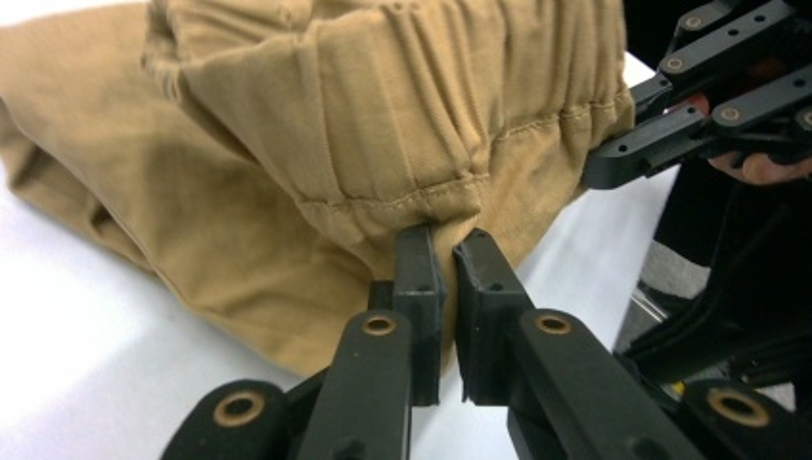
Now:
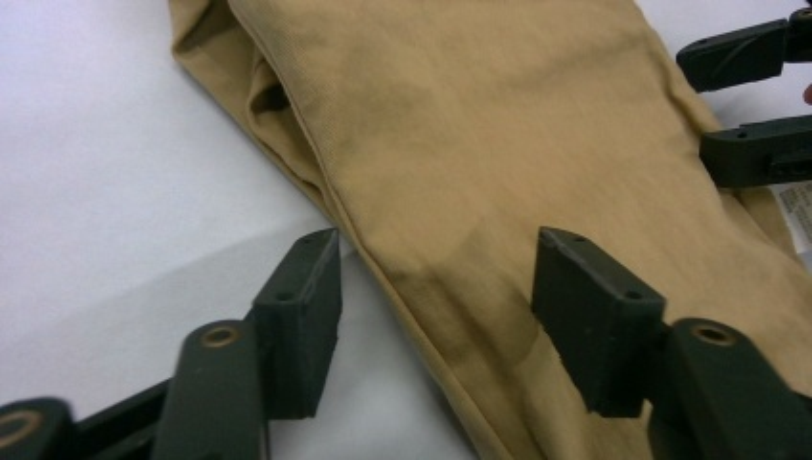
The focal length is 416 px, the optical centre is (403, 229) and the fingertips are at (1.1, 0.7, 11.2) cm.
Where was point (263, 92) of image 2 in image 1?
[98, 208]
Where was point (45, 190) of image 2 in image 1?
out of view
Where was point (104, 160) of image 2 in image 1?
out of view
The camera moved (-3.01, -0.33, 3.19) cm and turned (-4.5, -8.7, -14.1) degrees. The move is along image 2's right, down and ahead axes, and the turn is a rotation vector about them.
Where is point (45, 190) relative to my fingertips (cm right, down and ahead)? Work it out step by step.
In image 1: out of view, so can't triangulate
Depth by eye ≈ 9.5 cm
Right of the camera = (x − centre x) × depth / focal length = (45 − 403) × 9.5 / 416 = -8.2 cm
Down from the camera = (y − centre y) × depth / focal length = (190 − 229) × 9.5 / 416 = -0.9 cm
From the fingertips = (right, down, depth) − fingertips = (-8.2, -0.9, 9.5) − (1.1, 0.7, 11.2) = (-9.3, -1.6, -1.7) cm
If I closed now, would that point be between the fingertips? no
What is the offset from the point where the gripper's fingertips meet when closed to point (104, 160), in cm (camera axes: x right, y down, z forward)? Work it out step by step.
In image 1: out of view, so can't triangulate
Depth by eye ≈ 10.2 cm
Right of the camera = (x − centre x) × depth / focal length = (104 − 403) × 10.2 / 416 = -7.3 cm
Down from the camera = (y − centre y) × depth / focal length = (160 − 229) × 10.2 / 416 = -1.7 cm
From the fingertips = (right, down, depth) − fingertips = (-7.3, -1.7, 10.2) − (1.1, 0.7, 11.2) = (-8.4, -2.4, -1.0) cm
If I closed now, would that point be between the fingertips? no
